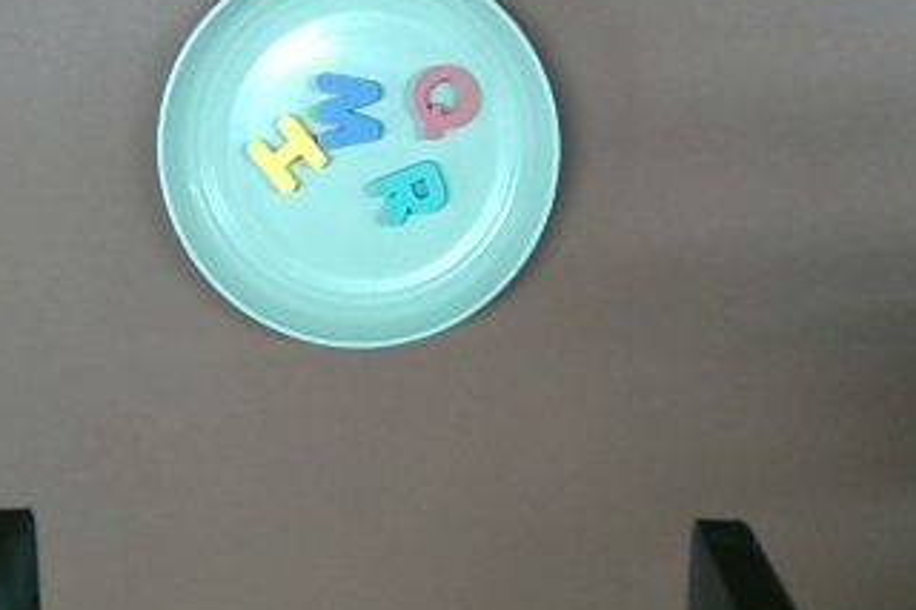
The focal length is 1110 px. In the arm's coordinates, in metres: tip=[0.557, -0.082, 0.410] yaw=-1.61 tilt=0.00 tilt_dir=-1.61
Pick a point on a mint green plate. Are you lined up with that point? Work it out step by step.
Mint green plate: at (353, 259)
Spot straight below the gripper: (413, 207)
Gap right in the image ~ -0.031 m
Gap up in the image ~ -0.026 m
Image right, in the arm's axes = (cos(yaw), sin(yaw)) = (cos(-1.61), sin(-1.61)) = (-0.039, -0.999)
Image up, in the arm's axes = (-sin(yaw), cos(yaw)) = (0.999, -0.039)
Move = gap right * image right + gap up * image up = -0.031 * (-0.039, -0.999) + (-0.026) * (0.999, -0.039) = (-0.025, 0.032) m
Target = tip + move = (0.557, -0.082) + (-0.025, 0.032) = (0.532, -0.050) m
Distance to move = sqrt((-0.025)**2 + 0.032**2) = 0.041 m
Lined up (within 0.02 m)? 0.041 >= 0.02, so no
